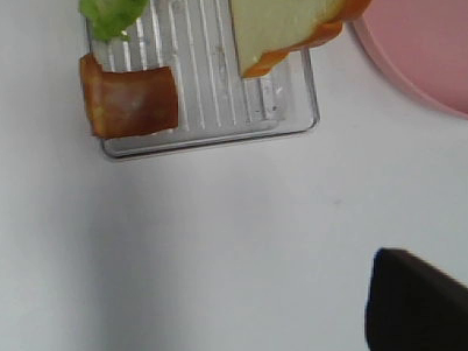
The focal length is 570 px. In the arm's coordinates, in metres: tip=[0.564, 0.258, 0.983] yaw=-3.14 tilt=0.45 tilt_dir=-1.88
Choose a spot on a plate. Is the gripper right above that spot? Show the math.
Plate: pixel (445, 27)
Going straight down, the gripper lands at: (91, 213)
Error right in the picture ~ 0.249 m
Error up in the picture ~ 0.135 m
Picture right, in the arm's axes = (cos(yaw), sin(yaw)) = (cos(-3.14), sin(-3.14)) = (-1.000, -0.002)
Picture up, in the arm's axes = (-sin(yaw), cos(yaw)) = (0.002, -1.000)
Move = error right * picture right + error up * picture up = 0.249 * (-1.000, -0.002) + 0.135 * (0.002, -1.000) = (-0.249, -0.135) m
Goal = tip + move = (0.564, 0.258) + (-0.249, -0.135) = (0.315, 0.123) m
Distance to move = sqrt((-0.249)**2 + (-0.135)**2) = 0.283 m
Lined up (within 0.02 m)? 0.283 >= 0.02, so no
